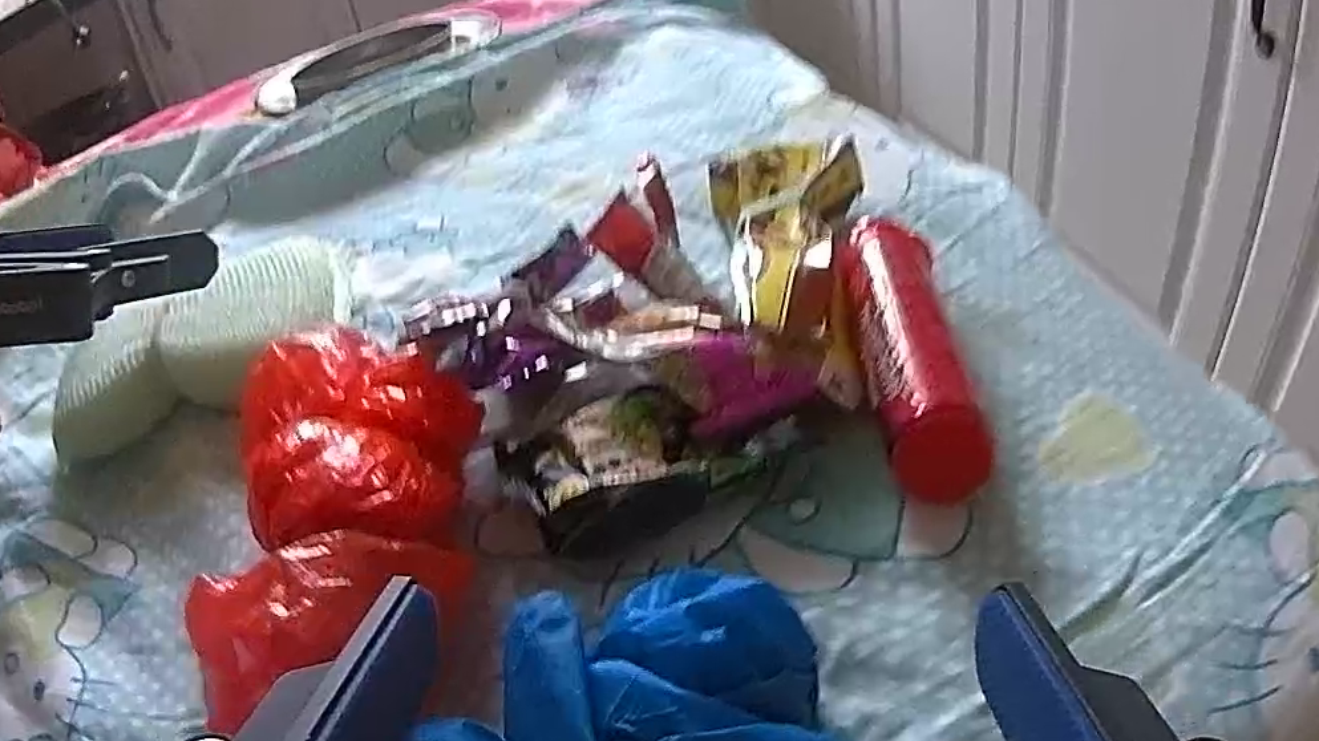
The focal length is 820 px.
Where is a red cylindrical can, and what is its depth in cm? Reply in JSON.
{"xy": [925, 401], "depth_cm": 19.0}
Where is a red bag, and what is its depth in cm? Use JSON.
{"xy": [283, 616], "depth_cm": 13.6}
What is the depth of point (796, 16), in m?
1.51
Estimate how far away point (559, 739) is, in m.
0.14
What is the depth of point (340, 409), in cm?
19.0
